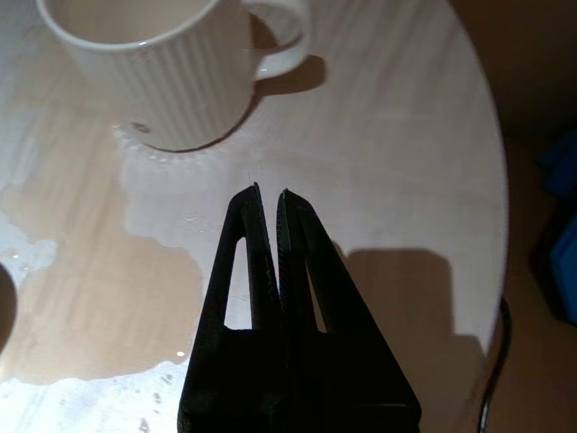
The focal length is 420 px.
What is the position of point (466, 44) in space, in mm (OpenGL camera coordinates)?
(114, 112, -285)

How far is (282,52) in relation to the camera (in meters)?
0.241

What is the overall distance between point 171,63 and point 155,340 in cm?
14.2

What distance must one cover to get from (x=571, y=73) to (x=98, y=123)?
57.2 centimetres

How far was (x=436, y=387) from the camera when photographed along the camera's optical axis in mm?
212

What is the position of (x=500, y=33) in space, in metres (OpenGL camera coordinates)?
(0.246, 0.215, -0.520)

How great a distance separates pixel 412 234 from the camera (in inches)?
9.43

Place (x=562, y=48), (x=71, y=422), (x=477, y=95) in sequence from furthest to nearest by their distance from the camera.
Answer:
(x=562, y=48) → (x=477, y=95) → (x=71, y=422)

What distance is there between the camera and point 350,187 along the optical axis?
9.84 inches

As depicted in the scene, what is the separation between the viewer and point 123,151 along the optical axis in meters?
0.258

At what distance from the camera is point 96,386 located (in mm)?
210

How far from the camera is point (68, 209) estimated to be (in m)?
0.244

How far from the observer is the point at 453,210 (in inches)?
9.61

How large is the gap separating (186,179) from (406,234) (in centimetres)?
13.2

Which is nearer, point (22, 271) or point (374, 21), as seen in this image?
point (22, 271)

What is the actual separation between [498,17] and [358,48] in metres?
0.308

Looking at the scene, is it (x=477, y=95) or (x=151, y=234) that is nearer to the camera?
(x=151, y=234)

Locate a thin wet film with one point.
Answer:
[102,274]
